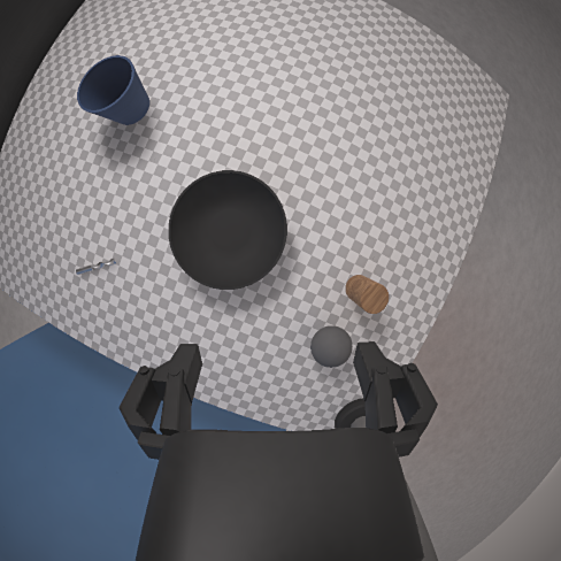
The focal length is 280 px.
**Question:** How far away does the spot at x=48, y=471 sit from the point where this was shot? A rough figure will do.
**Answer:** 296 mm

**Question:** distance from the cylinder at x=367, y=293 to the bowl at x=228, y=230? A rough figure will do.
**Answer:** 189 mm

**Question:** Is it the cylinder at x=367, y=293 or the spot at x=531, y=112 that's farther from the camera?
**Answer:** The spot at x=531, y=112

